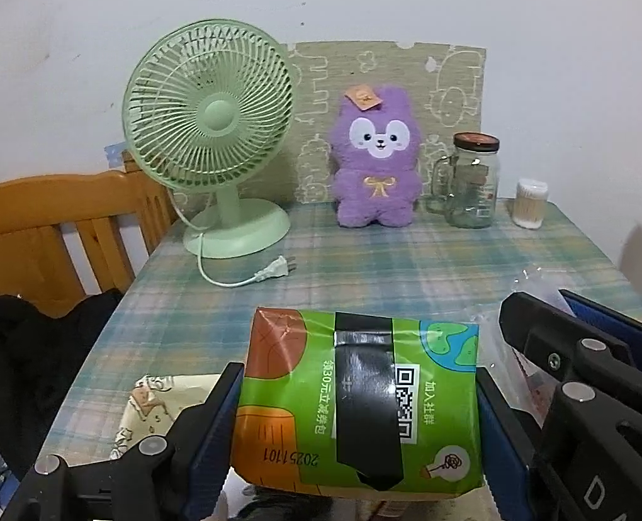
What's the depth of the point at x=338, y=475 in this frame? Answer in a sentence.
It's roughly 3.6 in from the lens.
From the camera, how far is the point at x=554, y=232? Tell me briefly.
Somewhere near 21.8 in.
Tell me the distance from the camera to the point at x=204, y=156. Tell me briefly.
17.0 in or so.
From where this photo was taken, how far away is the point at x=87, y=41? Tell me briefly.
Looks like 20.4 in.
